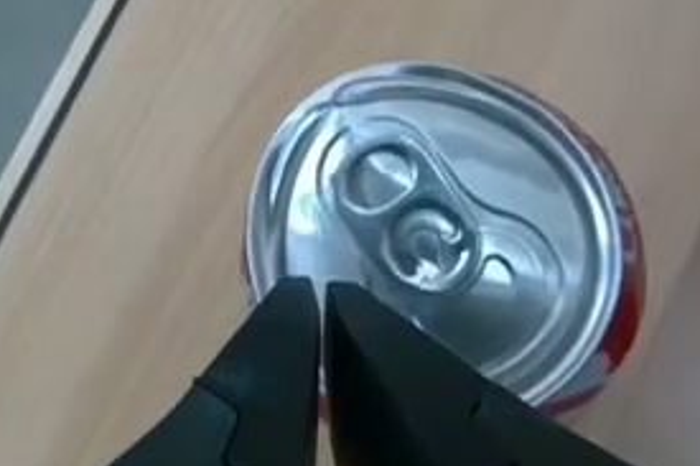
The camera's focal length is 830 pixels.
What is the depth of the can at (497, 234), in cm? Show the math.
True span ≈ 5.4 cm
Opposite edges: (268, 147), (642, 289)
Apparent span = √((642 - 268)² + (289 - 147)²) = 400 px
Depth = focal length × true span / apparent span = 830 × 5.4 / 400 = 11.2 cm
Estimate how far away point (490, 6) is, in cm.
25.5
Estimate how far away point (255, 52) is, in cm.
27.4
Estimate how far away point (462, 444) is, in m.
0.064
